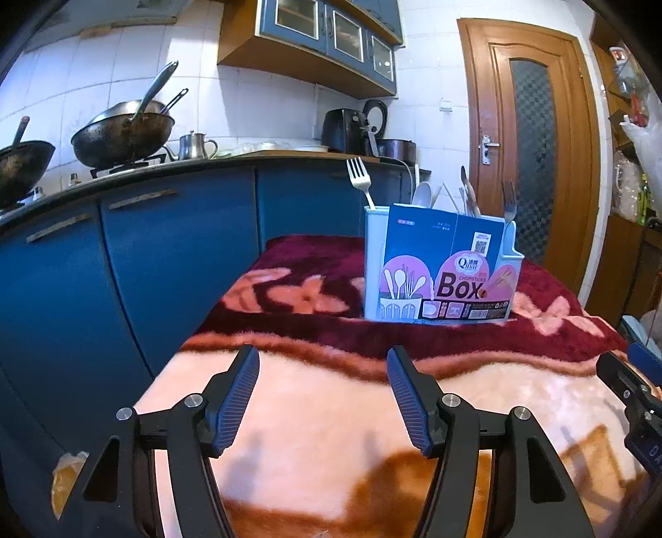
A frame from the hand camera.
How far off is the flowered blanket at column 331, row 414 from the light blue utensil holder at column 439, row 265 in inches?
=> 6.5 in.
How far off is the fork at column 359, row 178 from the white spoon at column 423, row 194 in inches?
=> 3.5 in.
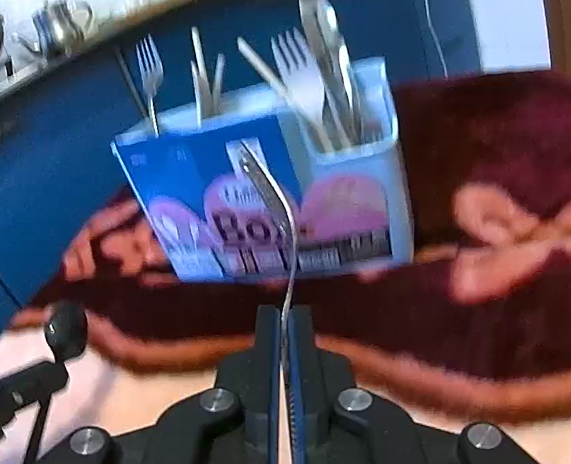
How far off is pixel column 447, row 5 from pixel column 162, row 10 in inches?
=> 39.0 in.
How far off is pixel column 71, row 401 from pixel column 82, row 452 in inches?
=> 8.9 in.
